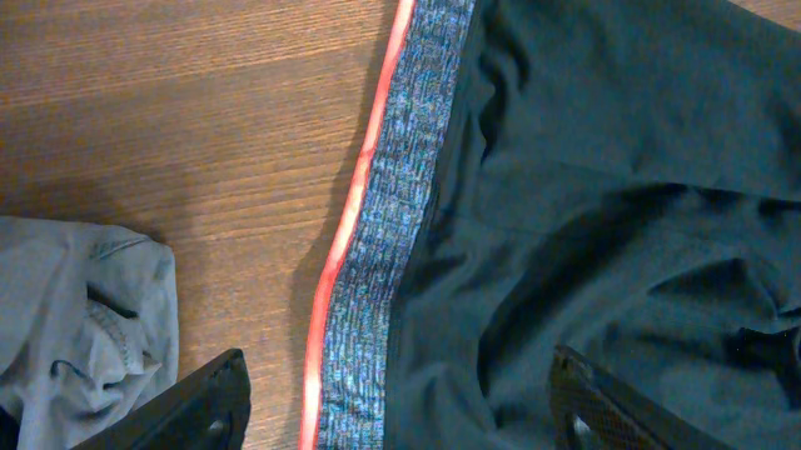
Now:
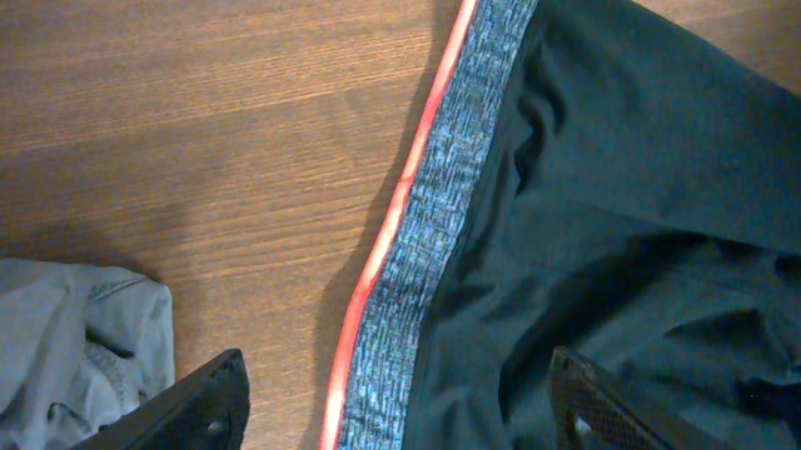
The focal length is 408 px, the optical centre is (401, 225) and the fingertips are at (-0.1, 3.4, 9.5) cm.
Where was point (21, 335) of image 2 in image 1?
[22, 293]
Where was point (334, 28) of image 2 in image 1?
out of view
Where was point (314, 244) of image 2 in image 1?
[320, 206]
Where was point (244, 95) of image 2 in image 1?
[247, 50]
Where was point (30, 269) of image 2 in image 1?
[28, 227]
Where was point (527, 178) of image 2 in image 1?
[493, 140]
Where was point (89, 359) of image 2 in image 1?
[91, 317]
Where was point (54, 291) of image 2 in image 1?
[54, 250]
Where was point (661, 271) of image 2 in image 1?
[640, 227]
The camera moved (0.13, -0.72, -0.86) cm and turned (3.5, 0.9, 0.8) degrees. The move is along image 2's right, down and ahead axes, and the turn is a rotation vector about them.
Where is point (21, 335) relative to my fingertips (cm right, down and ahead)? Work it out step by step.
Match in image 1: (22, 293)
Lens distortion: small
Corrected for the turn = (22, 293) rotated by (-3.5, -0.9, -0.8) degrees = (6, 326)
Disparity in x = 6 − 21 = -15 px
Pixels from centre = 6 − 401 = -395 px
Depth = (focal length × move right − pixels from centre × move ahead) / disparity = (408 × 0.13 − (-395) × (-0.86)) / (-15) = (53.04 − 339.7) / (-15) = -286.66 / (-15) = 19.1 cm
Right of the camera ≈ -18.0 cm
Down from the camera ≈ 5.2 cm
From the fingertips = (right, down, depth) − fingertips = (-18.0, 5.2, 19.1) − (-0.1, 3.4, 9.5) = (-17.9, 1.8, 9.6) cm
Between the fingers? no
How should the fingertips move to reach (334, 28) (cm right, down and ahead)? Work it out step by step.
Match in image 1: out of view, so can't triangulate
Estimated depth ≈ 27.0 cm
Right of the camera ≈ -4.5 cm
Down from the camera ≈ -13.2 cm
From the fingertips = (right, down, depth) − fingertips = (-4.5, -13.2, 27.0) − (-0.1, 3.4, 9.5) = (-4.4, -16.6, 17.5) cm
Between the fingers? no
